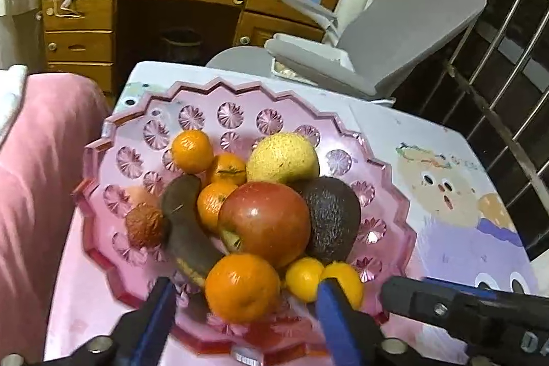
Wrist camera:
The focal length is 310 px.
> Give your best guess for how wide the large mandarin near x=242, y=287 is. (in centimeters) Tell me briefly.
4.6 cm
